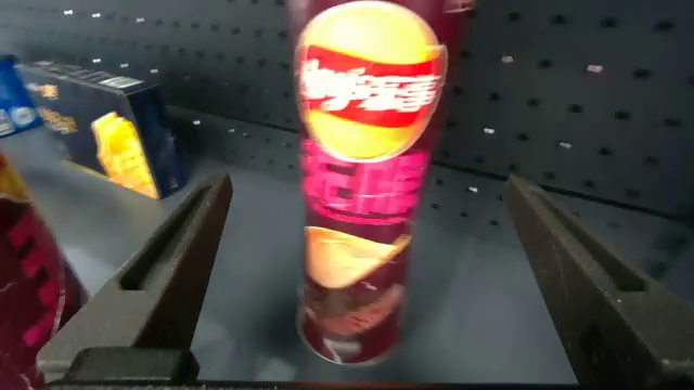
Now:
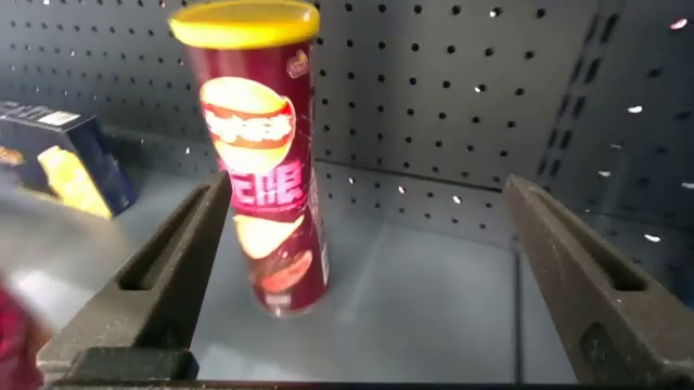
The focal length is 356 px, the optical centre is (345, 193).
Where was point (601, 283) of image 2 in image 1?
on the gripper
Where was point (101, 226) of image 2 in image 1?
[145, 208]
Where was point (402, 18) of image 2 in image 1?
out of view
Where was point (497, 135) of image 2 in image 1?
[652, 140]
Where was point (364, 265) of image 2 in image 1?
[451, 285]
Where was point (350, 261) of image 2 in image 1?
[433, 278]
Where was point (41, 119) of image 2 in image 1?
[102, 82]
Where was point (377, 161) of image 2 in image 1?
[477, 162]
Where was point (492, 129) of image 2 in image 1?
[649, 132]
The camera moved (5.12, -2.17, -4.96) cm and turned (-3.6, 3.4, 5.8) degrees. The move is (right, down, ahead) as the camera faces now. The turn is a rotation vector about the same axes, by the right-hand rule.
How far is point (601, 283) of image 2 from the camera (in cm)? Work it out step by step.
Match in image 1: it moves with the camera, so can't triangulate
Estimated depth ≈ 7.5 cm
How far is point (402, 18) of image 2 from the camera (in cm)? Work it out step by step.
Match in image 1: out of view, so can't triangulate
Estimated depth ≈ 24.7 cm
